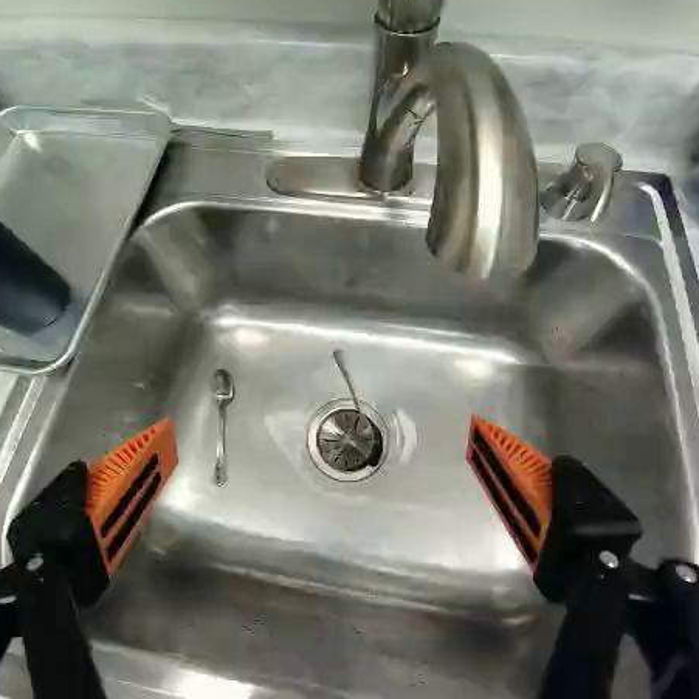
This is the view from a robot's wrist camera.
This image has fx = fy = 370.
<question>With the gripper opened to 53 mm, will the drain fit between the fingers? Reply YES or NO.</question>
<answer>NO</answer>
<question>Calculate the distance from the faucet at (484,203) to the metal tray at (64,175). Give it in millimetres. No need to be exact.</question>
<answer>492 mm</answer>
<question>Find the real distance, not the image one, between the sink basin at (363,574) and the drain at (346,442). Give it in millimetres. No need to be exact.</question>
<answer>161 mm</answer>
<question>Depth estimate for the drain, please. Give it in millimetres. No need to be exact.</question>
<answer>526 mm</answer>
